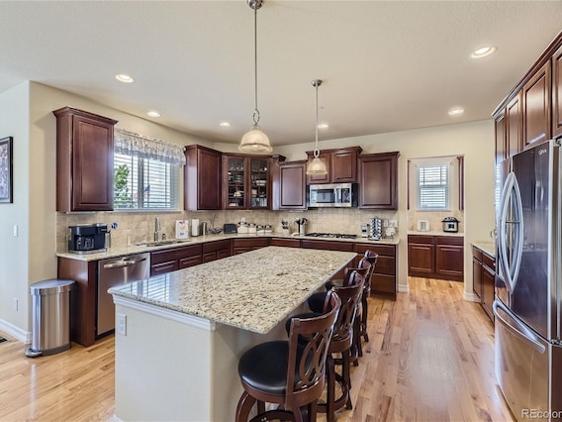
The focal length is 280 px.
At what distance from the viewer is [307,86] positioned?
300 cm

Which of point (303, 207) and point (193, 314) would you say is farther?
point (303, 207)

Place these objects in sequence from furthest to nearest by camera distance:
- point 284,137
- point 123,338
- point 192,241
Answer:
point 284,137
point 192,241
point 123,338

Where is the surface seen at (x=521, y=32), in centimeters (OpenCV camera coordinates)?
(177, -131, 212)

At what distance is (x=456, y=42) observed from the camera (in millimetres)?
2225

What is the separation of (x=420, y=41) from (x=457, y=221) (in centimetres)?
471

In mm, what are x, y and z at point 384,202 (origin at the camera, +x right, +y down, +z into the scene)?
(1709, -140, 4682)

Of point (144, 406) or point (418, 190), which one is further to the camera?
point (418, 190)

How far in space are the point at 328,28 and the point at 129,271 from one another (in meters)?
3.09

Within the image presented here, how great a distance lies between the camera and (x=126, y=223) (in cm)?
378

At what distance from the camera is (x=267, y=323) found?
1234 mm

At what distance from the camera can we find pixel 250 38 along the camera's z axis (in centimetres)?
213

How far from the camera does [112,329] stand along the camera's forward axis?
2992 millimetres

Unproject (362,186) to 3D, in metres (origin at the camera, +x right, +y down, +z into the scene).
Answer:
(1.40, -0.42, 4.84)

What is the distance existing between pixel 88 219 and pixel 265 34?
294 centimetres

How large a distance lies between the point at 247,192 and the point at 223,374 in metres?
4.19

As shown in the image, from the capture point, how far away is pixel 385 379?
2.32 m

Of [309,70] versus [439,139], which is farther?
[439,139]

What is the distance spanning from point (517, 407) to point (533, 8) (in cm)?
259

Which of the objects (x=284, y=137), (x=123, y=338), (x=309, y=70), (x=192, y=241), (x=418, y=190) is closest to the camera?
(x=123, y=338)

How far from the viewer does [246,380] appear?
1.33m

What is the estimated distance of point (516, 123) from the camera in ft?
7.86

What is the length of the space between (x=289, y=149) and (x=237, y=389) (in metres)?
4.80
